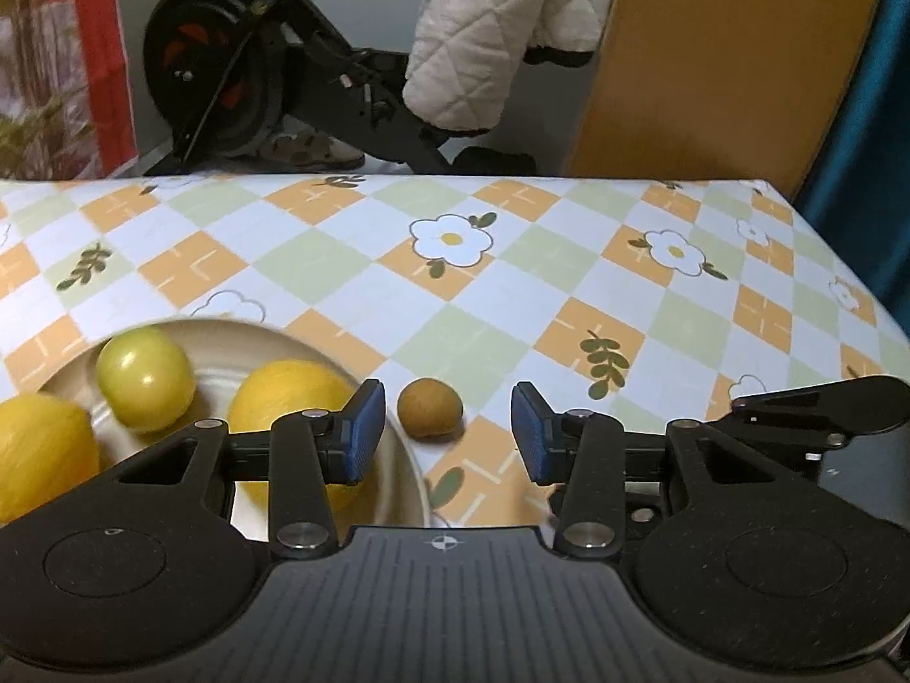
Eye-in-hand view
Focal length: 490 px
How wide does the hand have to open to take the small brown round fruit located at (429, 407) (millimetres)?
28

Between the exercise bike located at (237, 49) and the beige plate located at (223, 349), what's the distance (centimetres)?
93.1

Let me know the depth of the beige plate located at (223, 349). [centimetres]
21.2

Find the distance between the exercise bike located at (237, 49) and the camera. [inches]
35.5

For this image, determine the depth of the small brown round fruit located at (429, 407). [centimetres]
20.6

